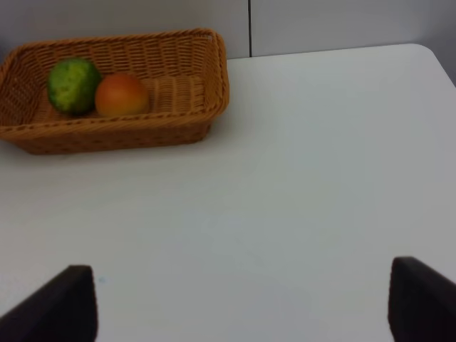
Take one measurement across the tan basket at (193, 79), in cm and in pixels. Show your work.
Real size ≈ 14.9 cm
Edges: (108, 37), (117, 149)
Apparent size = sqrt((117 - 108)^2 + (149 - 37)^2) = 112 px
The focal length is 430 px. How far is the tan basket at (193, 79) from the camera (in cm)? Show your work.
Distance from the camera = focal length * real size / apparent size = 430 * 14.9 / 112 = 57.2 cm
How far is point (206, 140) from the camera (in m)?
0.53
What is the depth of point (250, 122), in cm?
53.9
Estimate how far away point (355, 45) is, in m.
0.62
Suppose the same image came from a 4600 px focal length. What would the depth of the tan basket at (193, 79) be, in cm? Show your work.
Distance from the camera = focal length * real size / apparent size = 4600 * 14.9 / 112 = 612.0 cm
